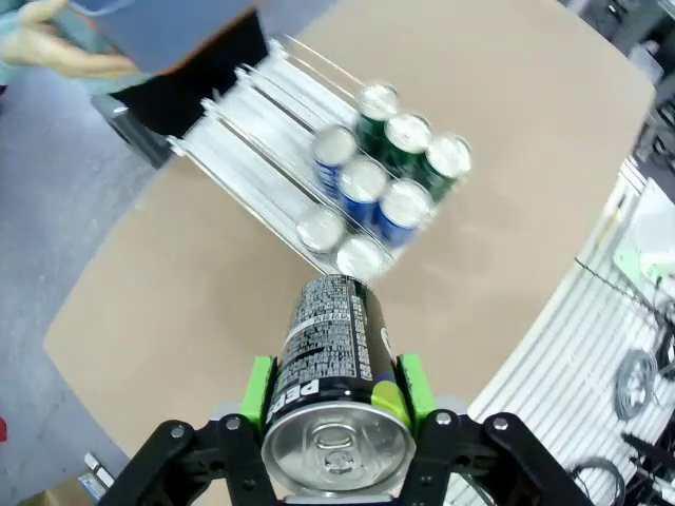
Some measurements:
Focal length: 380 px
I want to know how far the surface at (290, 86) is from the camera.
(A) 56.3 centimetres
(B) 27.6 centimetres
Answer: A
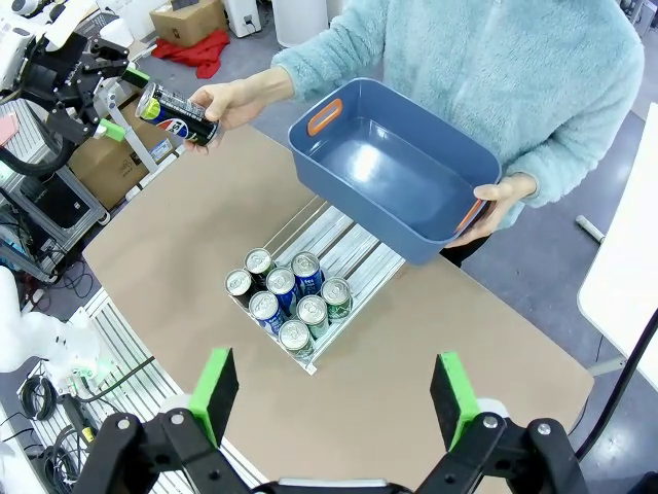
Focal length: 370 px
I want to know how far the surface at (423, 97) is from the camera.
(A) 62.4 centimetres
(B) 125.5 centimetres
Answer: A
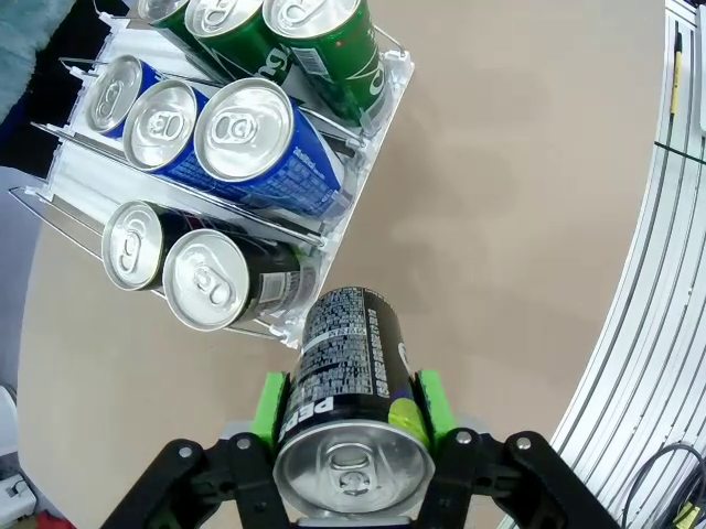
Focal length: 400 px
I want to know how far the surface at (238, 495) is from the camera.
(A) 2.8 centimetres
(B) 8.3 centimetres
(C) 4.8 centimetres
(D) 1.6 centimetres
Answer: B
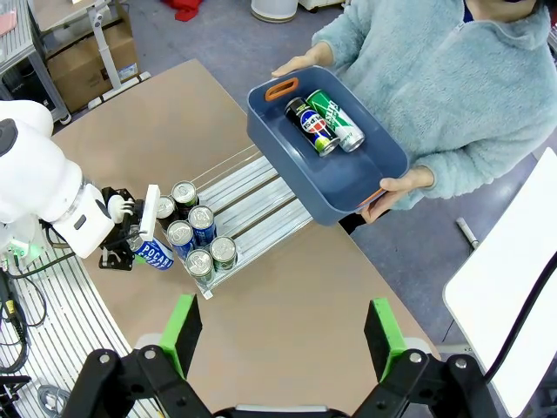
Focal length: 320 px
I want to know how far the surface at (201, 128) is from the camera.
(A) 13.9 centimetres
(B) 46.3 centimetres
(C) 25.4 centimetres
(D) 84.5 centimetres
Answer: D
